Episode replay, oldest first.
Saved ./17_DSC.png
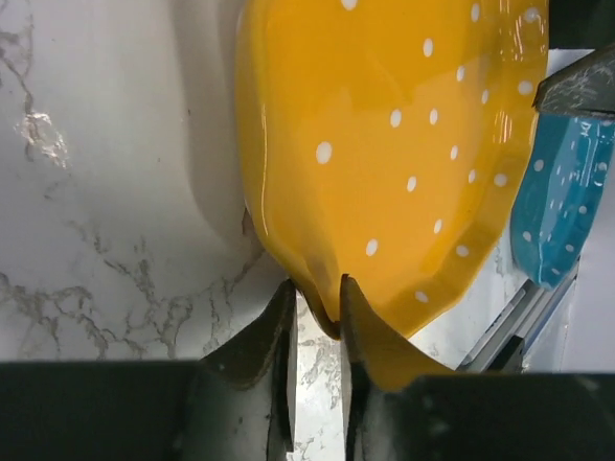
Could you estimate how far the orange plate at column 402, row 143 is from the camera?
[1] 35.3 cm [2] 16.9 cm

[2] 16.9 cm

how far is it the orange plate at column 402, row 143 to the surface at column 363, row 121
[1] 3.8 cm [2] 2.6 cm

[2] 2.6 cm

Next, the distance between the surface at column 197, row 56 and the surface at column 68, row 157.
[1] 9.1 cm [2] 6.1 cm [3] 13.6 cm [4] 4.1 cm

[4] 4.1 cm

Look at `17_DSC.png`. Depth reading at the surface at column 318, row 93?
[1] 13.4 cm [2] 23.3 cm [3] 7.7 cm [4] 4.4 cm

[1] 13.4 cm

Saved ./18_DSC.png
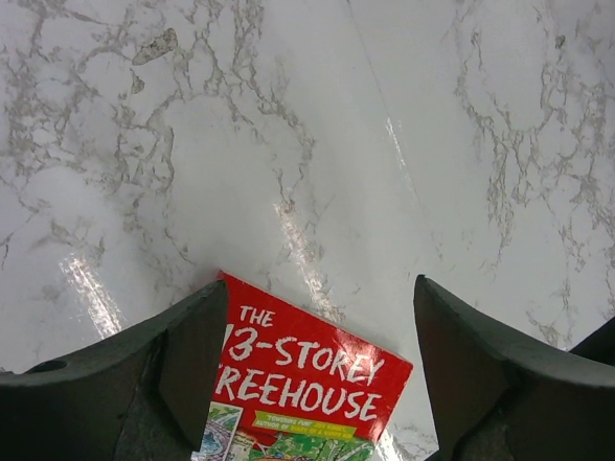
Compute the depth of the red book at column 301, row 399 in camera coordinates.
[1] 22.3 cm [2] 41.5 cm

[1] 22.3 cm

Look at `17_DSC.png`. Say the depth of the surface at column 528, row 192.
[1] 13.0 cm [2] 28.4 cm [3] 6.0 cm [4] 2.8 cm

[2] 28.4 cm

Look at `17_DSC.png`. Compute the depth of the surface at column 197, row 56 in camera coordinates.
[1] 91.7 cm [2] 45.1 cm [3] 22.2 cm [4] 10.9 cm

[4] 10.9 cm

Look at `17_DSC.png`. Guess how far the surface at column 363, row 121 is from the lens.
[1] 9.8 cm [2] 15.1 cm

[2] 15.1 cm

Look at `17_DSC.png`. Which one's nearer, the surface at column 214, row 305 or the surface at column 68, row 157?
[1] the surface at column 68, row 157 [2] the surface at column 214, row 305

[1] the surface at column 68, row 157

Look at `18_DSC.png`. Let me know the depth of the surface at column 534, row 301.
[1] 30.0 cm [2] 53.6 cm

[1] 30.0 cm

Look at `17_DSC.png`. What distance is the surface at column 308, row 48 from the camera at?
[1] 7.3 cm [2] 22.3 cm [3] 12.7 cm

[3] 12.7 cm

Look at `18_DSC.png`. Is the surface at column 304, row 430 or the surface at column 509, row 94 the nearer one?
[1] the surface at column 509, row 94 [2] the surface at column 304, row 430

[2] the surface at column 304, row 430

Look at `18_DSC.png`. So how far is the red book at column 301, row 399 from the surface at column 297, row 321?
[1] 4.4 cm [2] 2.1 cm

[1] 4.4 cm

